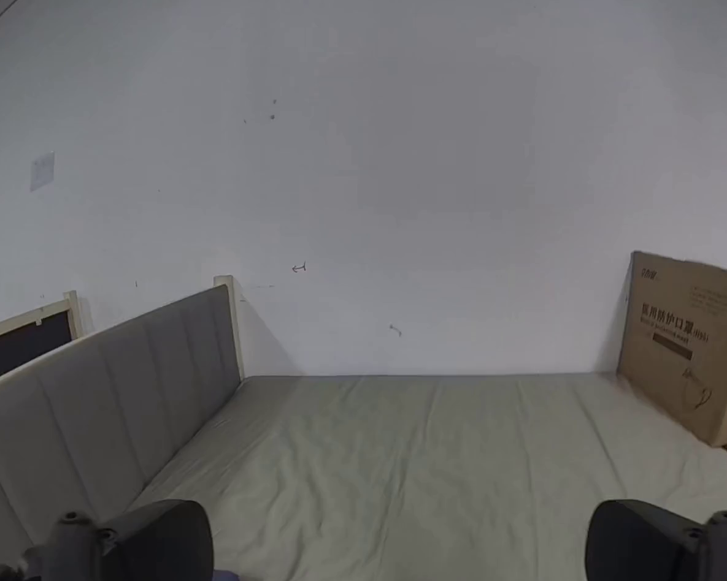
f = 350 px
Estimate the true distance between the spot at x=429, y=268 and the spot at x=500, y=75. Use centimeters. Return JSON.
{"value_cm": 74.0}

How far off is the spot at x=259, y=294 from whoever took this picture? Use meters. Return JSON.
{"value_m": 1.227}

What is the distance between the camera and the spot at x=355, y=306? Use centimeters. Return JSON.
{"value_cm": 120.7}

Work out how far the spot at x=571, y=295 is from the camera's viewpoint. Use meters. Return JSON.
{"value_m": 1.126}

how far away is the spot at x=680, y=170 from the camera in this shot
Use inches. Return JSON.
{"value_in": 38.3}

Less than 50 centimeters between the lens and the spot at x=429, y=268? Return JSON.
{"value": false}

